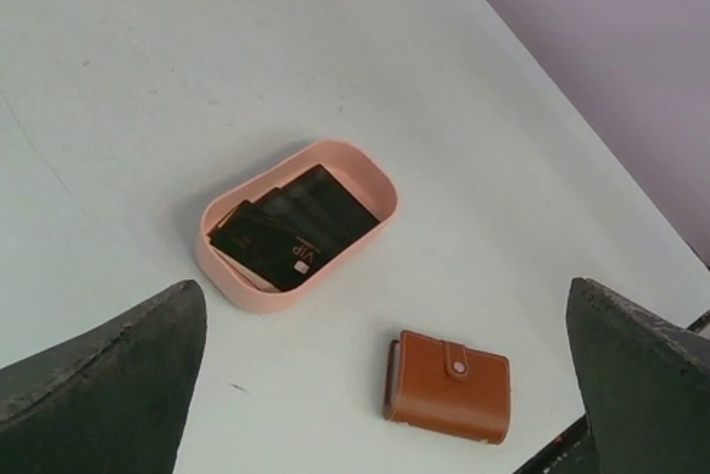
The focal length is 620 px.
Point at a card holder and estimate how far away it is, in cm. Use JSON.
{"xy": [445, 381], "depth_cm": 50.7}
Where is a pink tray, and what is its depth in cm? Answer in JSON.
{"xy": [356, 172], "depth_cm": 60.5}
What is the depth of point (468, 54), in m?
0.833
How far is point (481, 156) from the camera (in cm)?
72.7
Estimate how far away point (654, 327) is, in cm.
10.7
